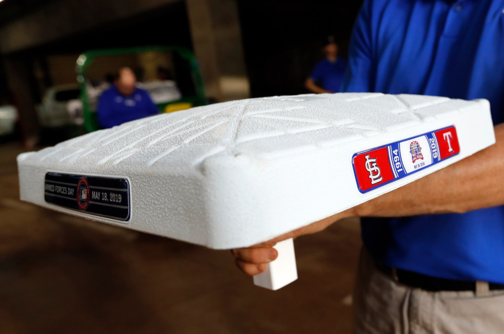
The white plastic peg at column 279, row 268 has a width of thirty-nine millimetres.
